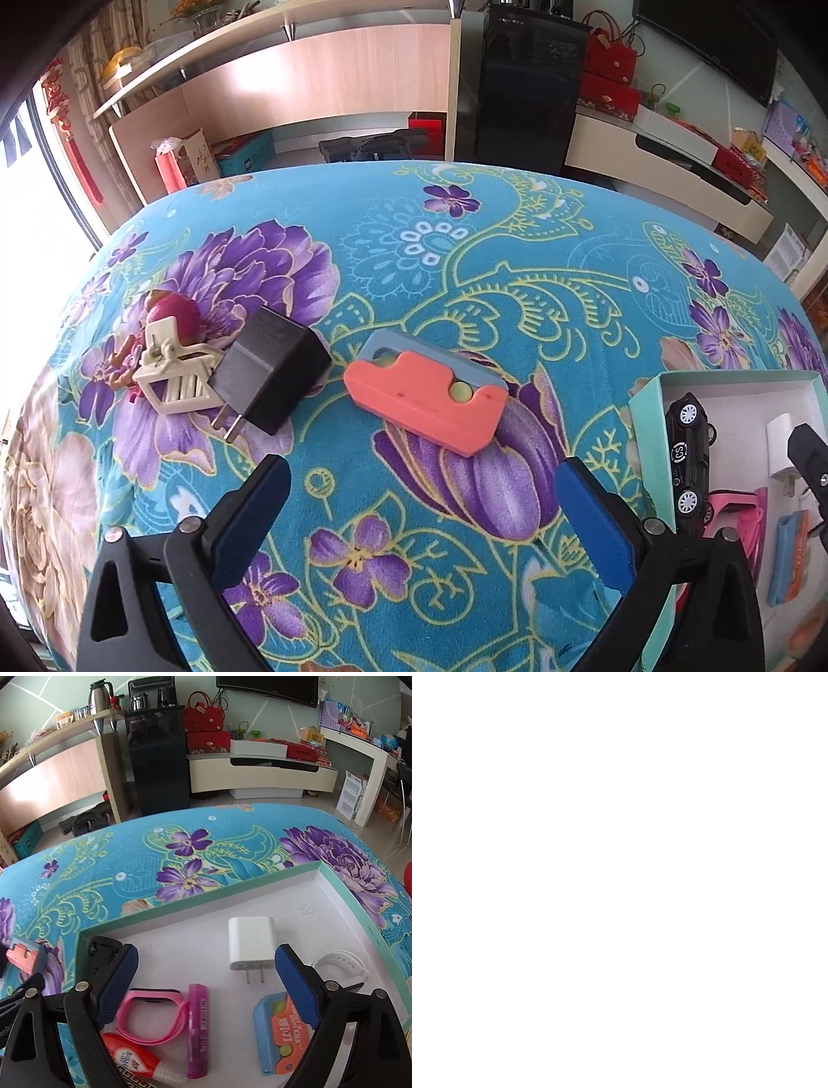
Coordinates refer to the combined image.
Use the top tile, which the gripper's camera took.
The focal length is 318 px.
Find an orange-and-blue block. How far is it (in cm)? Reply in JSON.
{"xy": [427, 400], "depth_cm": 13.2}
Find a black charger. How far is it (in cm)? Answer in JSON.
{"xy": [272, 375], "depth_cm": 12.8}
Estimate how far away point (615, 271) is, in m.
0.191
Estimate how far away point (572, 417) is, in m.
0.146
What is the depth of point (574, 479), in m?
0.091
